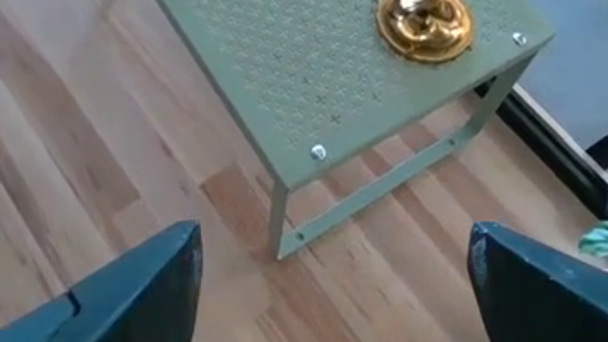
Prompt: I need to know: is the surface at [595, 317] over 0.04 m from the camera? (yes/no)
Response: yes

Prompt: I need to know: is the surface at [389, 169] over 1 m from the camera? (yes/no)
Response: no

Prompt: I need to know: is the surface at [154, 252] over 0.18 m from the camera? (yes/no)
Response: no

Prompt: I need to know: is the surface at [360, 94] over 0.59 m from the camera? (yes/no)
Response: no

Prompt: I need to know: is the surface at [450, 286] over 0.8 m from the camera? (yes/no)
Response: no

Prompt: I need to know: is the surface at [188, 70] over 0.3 m from the camera? (yes/no)
Response: yes

Prompt: Tell me the distance from the camera to the surface at [309, 233].
Response: 0.470 m

Prompt: how far is the surface at [188, 70] from the surface at [154, 252] in real life
Response: 0.455 m

